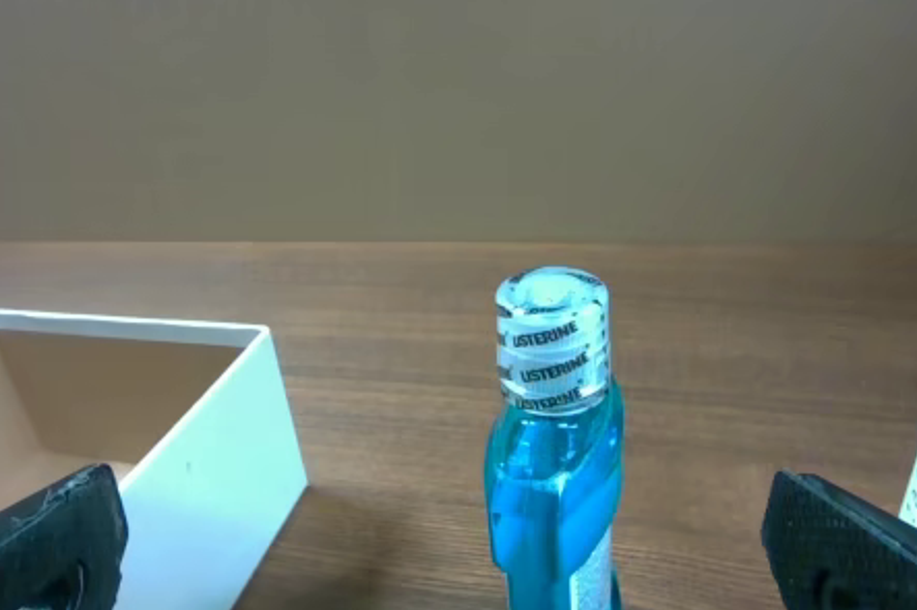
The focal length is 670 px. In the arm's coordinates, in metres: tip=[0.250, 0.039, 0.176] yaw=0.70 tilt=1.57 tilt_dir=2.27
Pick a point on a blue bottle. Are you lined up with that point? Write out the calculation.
Blue bottle: at (557, 433)
Going straight down, the gripper lands: below the image
Offset right in the image ≈ 0.021 m
Offset up in the image ≈ 0.069 m
Image right, in the arm's axes = (cos(yaw), sin(yaw)) = (cos(0.70), sin(0.70)) = (0.765, 0.644)
Image up, in the arm's axes = (-sin(yaw), cos(yaw)) = (-0.644, 0.765)
Move = offset right * image right + offset up * image up = 0.021 * (0.765, 0.644) + 0.069 * (-0.644, 0.765) = (-0.028, 0.066) m
New position = tip + move = (0.250, 0.039) + (-0.028, 0.066) = (0.222, 0.105) m
Distance to move = sqrt((-0.028)^2 + 0.066^2) = 0.072 m
Lined up (within 0.02 m)? 0.072 >= 0.02, so no
